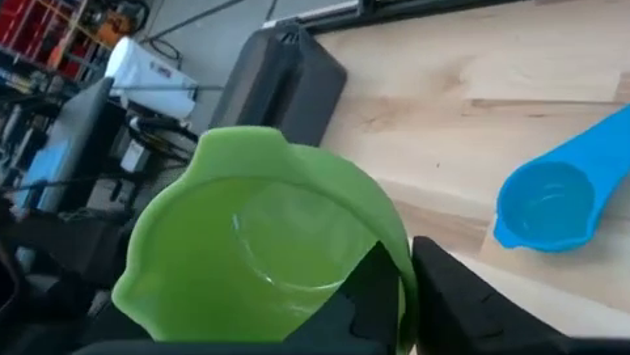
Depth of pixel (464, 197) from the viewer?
33.0 cm
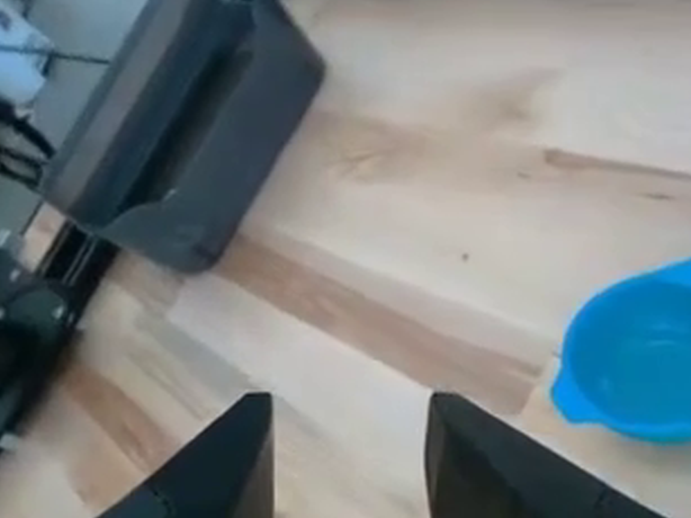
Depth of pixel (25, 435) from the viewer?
53.9 cm
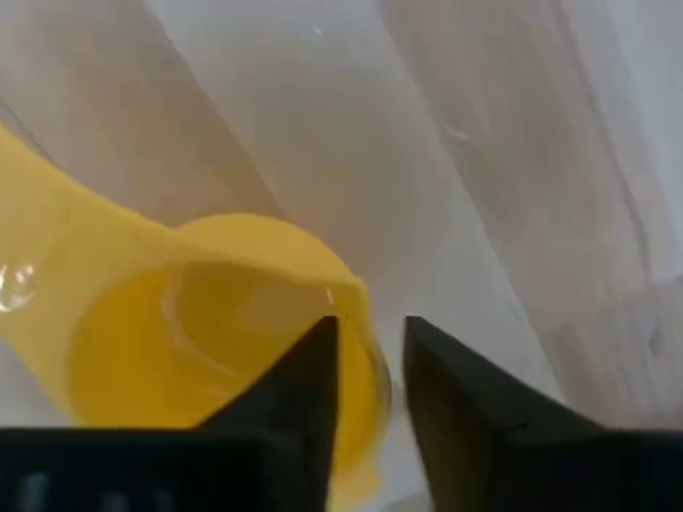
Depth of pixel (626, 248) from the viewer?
12.9 cm
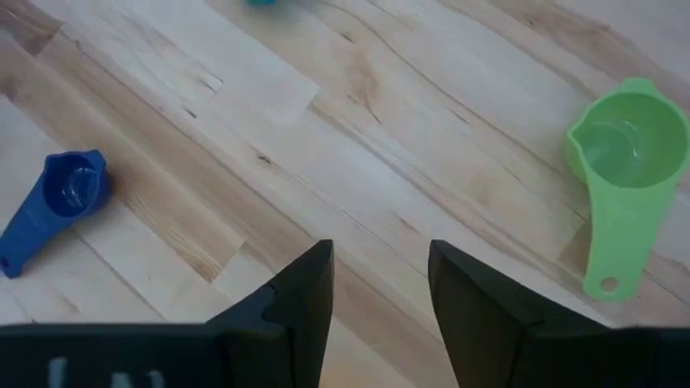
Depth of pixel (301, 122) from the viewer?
27.6 cm
